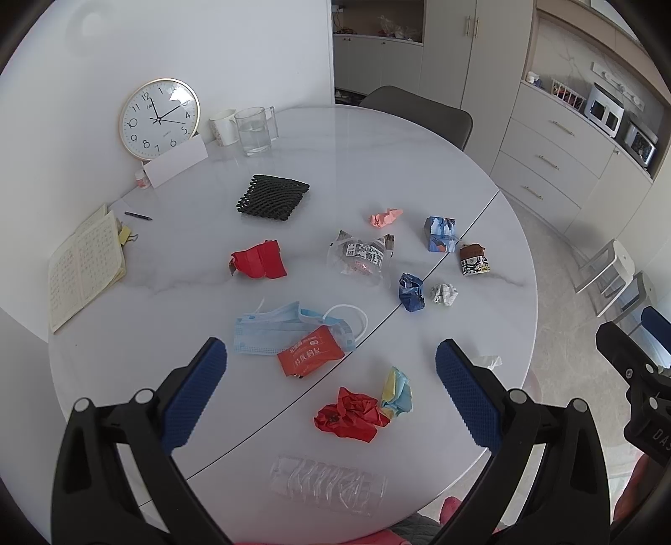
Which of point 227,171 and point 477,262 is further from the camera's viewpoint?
point 227,171

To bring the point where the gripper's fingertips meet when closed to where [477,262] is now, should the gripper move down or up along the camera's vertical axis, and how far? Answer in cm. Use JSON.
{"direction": "up", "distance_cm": 5.4}

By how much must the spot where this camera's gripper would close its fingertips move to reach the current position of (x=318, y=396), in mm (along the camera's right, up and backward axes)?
(-14, -122, -175)

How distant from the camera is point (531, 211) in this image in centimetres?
156.9

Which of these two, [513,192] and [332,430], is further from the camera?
[513,192]

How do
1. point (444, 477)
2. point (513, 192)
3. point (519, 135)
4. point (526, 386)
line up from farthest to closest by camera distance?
1. point (513, 192)
2. point (519, 135)
3. point (526, 386)
4. point (444, 477)

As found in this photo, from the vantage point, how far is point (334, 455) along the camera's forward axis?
260mm

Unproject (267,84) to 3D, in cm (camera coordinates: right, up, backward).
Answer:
(-22.6, 68.2, -72.9)

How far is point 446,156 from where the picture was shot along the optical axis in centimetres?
62.1

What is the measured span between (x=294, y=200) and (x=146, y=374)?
41.3cm

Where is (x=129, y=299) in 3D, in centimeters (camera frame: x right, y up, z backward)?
(-39.0, -5.0, -39.1)

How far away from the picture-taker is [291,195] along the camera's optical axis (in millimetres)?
484

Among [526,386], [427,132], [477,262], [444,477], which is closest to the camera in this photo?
[444,477]

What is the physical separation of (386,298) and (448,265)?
0.444 ft

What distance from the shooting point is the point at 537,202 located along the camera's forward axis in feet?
4.827

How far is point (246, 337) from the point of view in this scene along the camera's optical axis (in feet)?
1.111

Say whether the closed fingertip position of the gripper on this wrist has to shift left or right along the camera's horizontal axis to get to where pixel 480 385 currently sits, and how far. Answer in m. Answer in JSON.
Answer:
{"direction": "right", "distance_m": 0.053}

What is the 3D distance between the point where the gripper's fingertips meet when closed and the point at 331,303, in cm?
25.1

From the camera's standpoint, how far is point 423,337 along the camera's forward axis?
0.345m

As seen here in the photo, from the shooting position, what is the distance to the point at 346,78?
81.89 inches

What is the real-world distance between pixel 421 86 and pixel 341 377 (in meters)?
2.247

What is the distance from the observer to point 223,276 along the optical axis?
1.360ft

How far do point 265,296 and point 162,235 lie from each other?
309mm

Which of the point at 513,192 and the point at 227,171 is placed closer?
the point at 227,171

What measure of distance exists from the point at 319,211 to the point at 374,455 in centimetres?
42.4

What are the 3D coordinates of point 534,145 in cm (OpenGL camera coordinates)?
(145.2, 90.8, -122.6)

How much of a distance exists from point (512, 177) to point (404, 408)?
205.4cm
